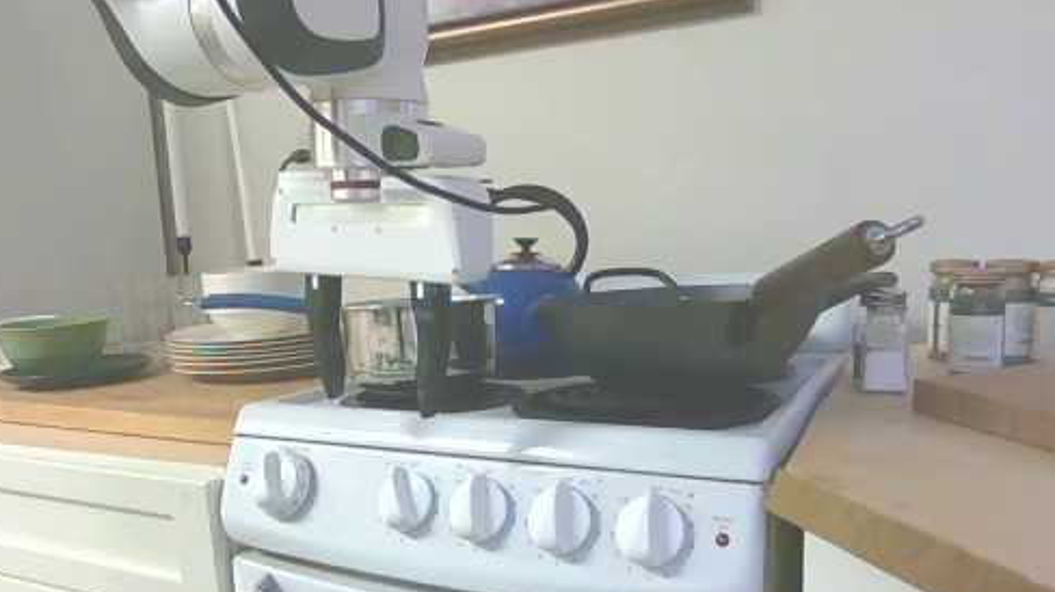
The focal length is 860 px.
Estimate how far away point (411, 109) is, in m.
0.598
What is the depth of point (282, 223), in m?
0.676
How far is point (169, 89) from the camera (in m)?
0.585
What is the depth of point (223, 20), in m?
0.507
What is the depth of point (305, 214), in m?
0.662
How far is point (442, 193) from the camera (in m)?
0.567
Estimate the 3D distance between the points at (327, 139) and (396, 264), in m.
0.099
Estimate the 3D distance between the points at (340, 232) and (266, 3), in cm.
18.3
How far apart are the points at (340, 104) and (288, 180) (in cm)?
10.3
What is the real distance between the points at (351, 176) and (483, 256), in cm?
11.3
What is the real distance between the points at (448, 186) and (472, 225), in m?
0.031
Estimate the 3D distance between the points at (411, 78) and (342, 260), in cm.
14.1
